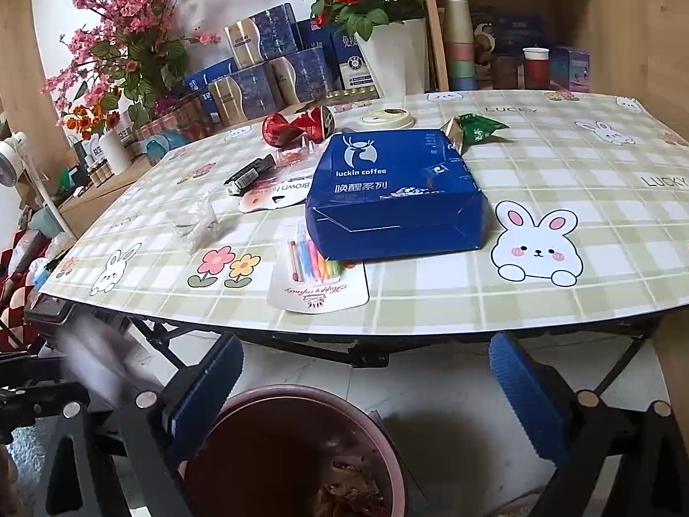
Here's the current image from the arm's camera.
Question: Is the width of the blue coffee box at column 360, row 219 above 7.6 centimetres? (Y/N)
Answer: Y

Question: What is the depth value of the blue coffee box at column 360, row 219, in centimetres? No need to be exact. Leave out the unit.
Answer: 20

